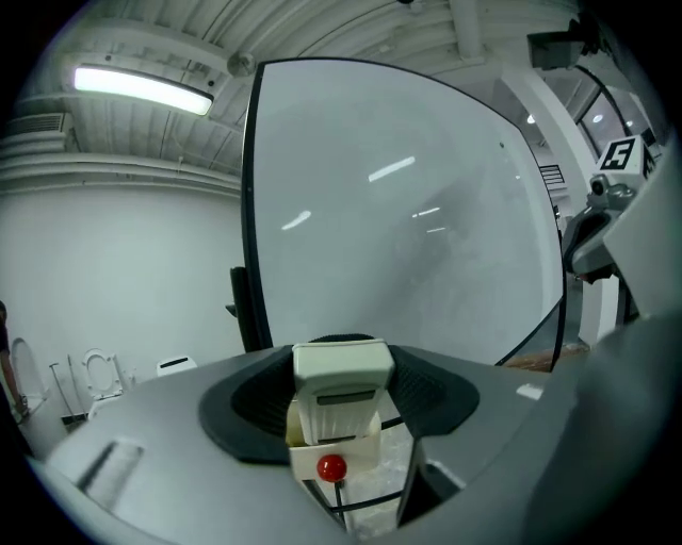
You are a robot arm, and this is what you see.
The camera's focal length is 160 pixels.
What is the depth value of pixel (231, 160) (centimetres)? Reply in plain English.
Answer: Estimated at 169.9 cm.
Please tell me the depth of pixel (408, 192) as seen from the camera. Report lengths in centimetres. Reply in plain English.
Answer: 25.1 cm.
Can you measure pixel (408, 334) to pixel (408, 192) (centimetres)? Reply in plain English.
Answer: Around 24.1 cm.
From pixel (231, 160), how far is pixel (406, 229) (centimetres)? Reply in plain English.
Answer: I'd say 263.0 cm.
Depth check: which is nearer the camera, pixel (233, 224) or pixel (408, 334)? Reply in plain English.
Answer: The closer one is pixel (408, 334).
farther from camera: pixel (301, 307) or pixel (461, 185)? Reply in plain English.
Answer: Farther: pixel (461, 185)
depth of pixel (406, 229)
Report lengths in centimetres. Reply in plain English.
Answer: Around 24.6 cm.
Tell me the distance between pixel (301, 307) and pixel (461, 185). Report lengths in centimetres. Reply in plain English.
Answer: approx 39.8 cm
